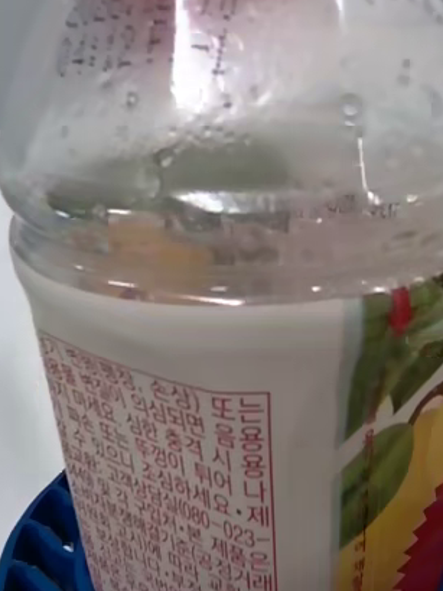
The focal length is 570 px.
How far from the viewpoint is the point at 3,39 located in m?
1.475

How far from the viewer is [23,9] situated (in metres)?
1.447

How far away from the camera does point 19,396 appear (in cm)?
55.6

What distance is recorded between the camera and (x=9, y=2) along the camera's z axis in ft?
4.665

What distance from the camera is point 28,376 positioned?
56.6cm

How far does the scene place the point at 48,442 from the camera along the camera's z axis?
52.5 cm

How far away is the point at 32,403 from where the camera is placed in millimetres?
549
